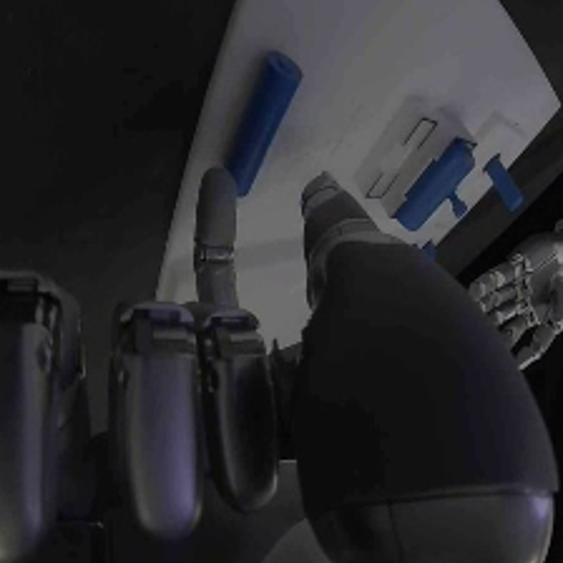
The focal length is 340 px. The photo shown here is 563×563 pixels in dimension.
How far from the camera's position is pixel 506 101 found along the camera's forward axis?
0.749 feet

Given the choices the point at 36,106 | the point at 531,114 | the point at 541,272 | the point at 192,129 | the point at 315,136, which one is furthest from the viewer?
the point at 541,272

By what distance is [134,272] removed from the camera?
18.3 cm

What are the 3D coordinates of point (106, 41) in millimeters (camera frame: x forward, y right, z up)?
(88, -55, 61)

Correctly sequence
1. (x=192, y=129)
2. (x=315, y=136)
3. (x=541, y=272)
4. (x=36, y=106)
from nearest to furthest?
(x=36, y=106)
(x=192, y=129)
(x=315, y=136)
(x=541, y=272)

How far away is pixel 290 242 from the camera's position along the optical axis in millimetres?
229

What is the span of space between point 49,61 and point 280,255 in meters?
0.17

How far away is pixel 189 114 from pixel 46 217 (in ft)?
0.24

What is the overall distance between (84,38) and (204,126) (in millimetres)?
56

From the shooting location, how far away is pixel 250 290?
0.25 meters

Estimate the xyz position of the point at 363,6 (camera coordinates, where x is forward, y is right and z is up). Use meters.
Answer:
(0.115, 0.033, 0.087)

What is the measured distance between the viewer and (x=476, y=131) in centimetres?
23.5

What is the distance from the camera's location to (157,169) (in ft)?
0.46

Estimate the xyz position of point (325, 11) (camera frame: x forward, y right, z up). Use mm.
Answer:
(111, 17, 81)

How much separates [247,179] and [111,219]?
0.07m

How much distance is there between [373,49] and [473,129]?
0.15 m

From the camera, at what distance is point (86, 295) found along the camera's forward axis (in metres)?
0.18

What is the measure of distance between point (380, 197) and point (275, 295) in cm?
10.9

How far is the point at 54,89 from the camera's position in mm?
90

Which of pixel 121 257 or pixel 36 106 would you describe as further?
pixel 121 257

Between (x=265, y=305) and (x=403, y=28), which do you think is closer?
(x=403, y=28)

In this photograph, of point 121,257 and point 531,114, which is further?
point 531,114

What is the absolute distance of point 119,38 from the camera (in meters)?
0.09
